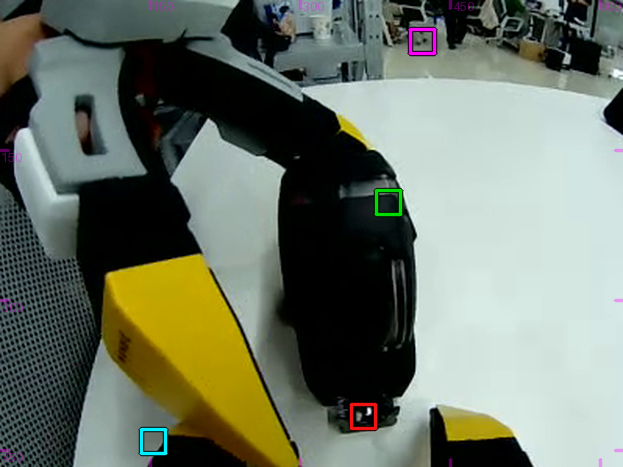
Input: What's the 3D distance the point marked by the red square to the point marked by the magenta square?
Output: roughly 448.2 cm
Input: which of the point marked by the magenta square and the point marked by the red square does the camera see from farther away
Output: the point marked by the magenta square
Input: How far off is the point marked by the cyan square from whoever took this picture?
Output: roughly 12.5 cm
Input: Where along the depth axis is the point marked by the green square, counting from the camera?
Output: roughly 10.2 cm
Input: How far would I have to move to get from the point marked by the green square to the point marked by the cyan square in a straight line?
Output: roughly 15.1 cm
